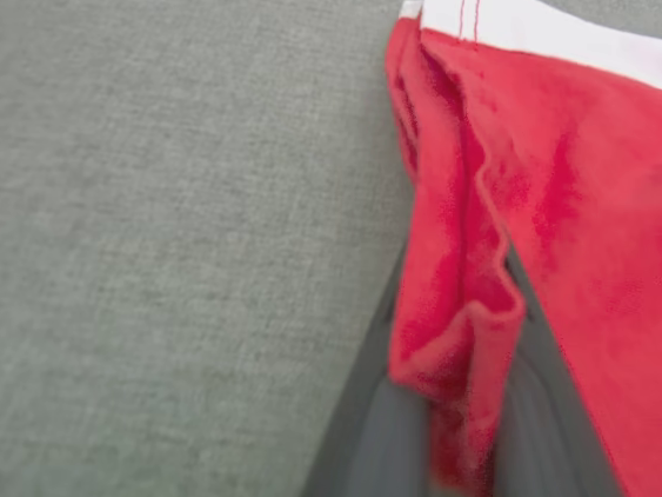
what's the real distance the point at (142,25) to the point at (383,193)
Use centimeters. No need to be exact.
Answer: 9 cm
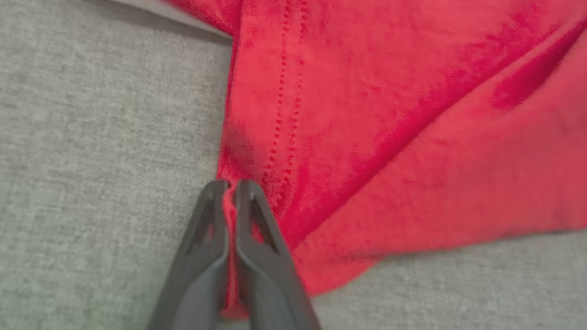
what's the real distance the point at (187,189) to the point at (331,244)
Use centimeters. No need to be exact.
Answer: 4 cm
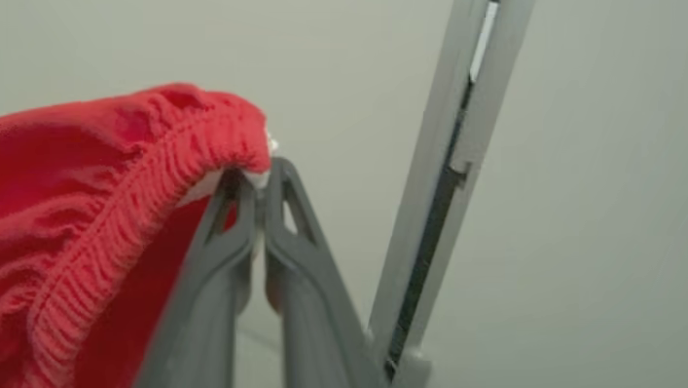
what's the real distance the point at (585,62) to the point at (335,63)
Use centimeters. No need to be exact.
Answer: 27 cm
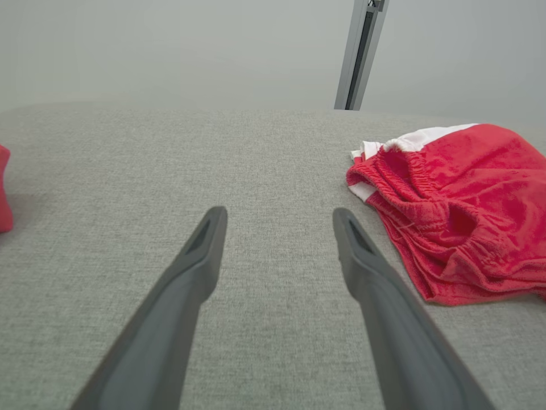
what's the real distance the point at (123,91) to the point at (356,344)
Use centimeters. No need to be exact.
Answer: 73 cm
